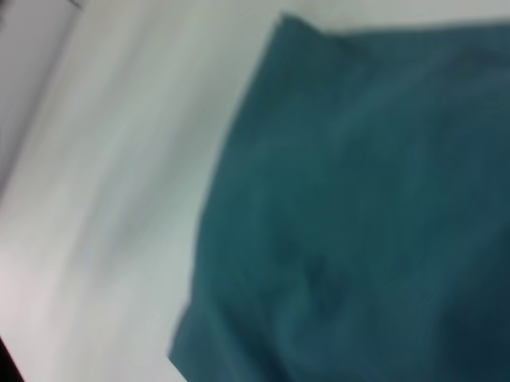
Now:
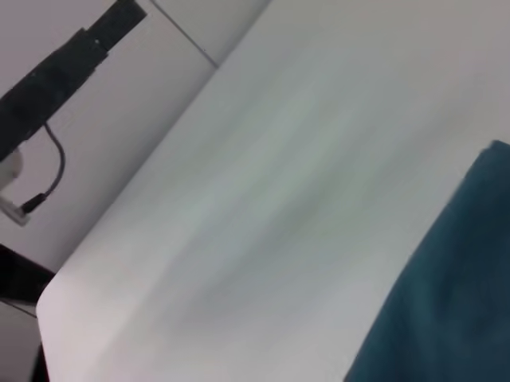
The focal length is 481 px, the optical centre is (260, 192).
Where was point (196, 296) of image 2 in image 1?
[106, 222]
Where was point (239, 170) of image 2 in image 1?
[122, 109]
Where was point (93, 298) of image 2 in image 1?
[19, 254]
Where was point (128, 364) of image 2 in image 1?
[62, 293]
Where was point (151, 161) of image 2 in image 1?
[44, 123]
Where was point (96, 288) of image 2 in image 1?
[20, 246]
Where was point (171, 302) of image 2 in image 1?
[87, 233]
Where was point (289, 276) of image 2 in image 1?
[174, 181]
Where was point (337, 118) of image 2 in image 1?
[192, 43]
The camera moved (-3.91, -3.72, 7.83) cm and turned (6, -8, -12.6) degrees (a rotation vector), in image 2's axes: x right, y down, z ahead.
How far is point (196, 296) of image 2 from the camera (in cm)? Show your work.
Same point in image 1: (106, 222)
Lens distortion: small
Without the rotation = (106, 222) rotated by (-6, 8, 12.6) degrees = (168, 244)
Shift in y = 244 − 296 = -52 px
Pixels from centre = 244 − 192 = 52 px
Depth = (focal length × move down − pixels from centre × move ahead) / shift = (481 × (-3.72) − 52 × 7.83) / (-52) = (-1789.32 − 407.16) / (-52) = -2196.48 / (-52) = 42.2 cm
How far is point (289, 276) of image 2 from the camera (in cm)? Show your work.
Same point in image 1: (174, 181)
Lens distortion: small
Without the rotation = (174, 181) rotated by (-6, 8, 12.6) degrees = (240, 220)
Shift in y = 220 − 276 = -56 px
Pixels from centre = 220 − 192 = 28 px
Depth = (focal length × move down − pixels from centre × move ahead) / shift = (481 × (-3.72) − 28 × 7.83) / (-56) = (-1789.32 − 219.24) / (-56) = -2008.56 / (-56) = 35.9 cm
